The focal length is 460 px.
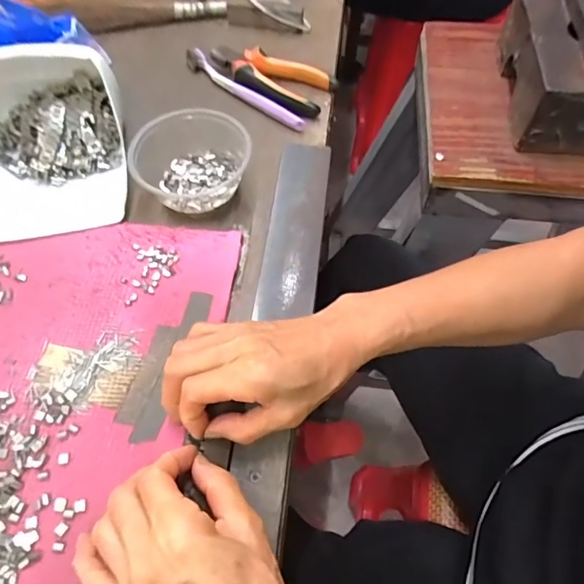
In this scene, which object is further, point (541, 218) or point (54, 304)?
point (541, 218)

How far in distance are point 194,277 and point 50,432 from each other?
0.156m

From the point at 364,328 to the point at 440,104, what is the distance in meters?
0.383

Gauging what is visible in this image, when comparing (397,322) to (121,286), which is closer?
(397,322)

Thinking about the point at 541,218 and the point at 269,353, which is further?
the point at 541,218

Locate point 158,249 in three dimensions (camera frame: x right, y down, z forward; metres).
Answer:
(-0.116, -0.037, 0.400)

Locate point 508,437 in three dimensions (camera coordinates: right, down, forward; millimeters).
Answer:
(233, 157, 496)

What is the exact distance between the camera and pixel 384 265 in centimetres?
61.6

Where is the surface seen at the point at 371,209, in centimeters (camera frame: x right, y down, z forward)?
(17.9, -18.7, 103.9)

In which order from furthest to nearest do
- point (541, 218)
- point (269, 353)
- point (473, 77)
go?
point (473, 77) → point (541, 218) → point (269, 353)

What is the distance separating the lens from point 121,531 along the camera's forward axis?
0.249 metres

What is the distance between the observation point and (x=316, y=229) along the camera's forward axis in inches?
16.63

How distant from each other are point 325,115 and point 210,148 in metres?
0.139

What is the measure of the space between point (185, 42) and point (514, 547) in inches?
24.61

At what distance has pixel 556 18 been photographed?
0.518 meters

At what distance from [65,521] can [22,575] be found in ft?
0.115

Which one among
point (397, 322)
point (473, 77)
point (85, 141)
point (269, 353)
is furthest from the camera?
point (473, 77)

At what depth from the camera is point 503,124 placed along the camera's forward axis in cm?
53.9

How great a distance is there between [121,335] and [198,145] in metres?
0.201

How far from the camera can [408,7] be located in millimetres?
1072

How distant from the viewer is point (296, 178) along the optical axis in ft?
1.472

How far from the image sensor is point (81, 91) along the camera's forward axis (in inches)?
18.30

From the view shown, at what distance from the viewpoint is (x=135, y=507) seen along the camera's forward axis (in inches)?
9.96
